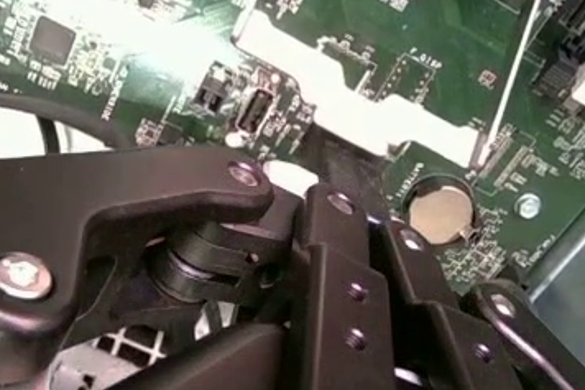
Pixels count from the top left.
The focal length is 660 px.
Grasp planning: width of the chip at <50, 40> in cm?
1.1 cm.
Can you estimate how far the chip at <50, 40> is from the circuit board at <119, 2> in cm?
2.3 cm.
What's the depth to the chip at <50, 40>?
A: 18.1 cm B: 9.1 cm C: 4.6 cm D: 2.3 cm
A
